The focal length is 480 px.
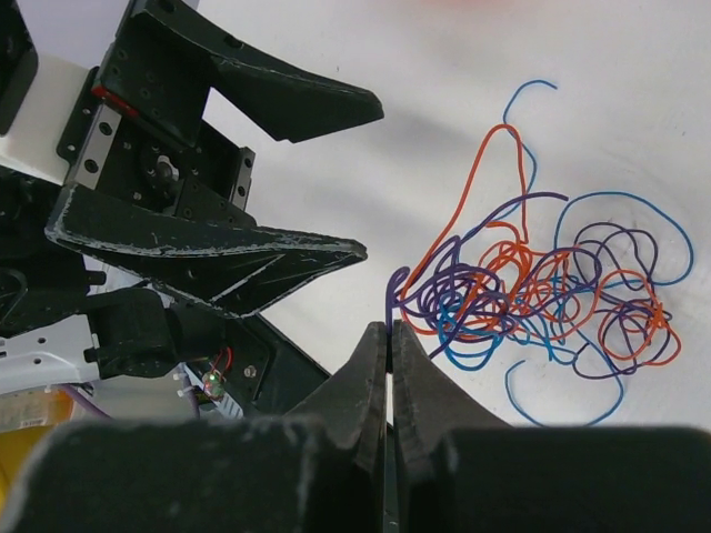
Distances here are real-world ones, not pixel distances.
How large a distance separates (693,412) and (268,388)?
1.290 ft

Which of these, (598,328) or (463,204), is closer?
(598,328)

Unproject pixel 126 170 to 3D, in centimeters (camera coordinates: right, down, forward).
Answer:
(-10.6, -4.5, 22.9)

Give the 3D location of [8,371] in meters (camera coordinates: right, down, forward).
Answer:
(-0.291, 0.088, 0.423)

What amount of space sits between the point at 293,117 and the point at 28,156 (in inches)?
4.87

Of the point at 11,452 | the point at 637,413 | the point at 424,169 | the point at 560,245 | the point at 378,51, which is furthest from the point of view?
the point at 11,452

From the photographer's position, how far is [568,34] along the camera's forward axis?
0.339m

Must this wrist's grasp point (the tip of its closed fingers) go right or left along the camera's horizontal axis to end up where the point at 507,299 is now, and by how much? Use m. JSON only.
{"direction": "right", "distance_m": 0.107}

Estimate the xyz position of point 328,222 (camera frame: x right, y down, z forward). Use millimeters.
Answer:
(-28, -45, 483)

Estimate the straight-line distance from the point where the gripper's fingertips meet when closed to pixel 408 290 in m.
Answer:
0.275

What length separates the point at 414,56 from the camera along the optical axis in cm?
42.4

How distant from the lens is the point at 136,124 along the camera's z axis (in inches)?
9.05

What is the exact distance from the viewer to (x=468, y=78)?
38.9cm

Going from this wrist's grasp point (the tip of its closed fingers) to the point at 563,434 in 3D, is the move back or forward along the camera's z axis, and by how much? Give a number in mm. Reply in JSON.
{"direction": "back", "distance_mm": 118}

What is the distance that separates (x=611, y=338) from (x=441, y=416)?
0.948 feet

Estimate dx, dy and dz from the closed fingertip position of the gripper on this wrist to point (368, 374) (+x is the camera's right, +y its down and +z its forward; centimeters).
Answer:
(-0.6, 0.5, -5.2)

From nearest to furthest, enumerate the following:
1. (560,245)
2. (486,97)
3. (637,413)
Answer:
(637,413), (560,245), (486,97)

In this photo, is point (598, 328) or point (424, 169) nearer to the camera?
point (598, 328)

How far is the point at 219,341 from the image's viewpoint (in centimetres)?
56.1

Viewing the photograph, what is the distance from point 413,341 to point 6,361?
0.434 metres

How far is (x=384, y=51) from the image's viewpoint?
0.444 meters

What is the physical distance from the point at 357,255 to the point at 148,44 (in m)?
0.141

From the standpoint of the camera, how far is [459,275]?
39.0 cm

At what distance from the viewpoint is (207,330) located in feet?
1.825

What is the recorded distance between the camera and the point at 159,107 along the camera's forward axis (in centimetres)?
23.5

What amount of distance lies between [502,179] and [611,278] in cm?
11.0

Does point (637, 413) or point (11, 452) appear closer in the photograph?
point (637, 413)
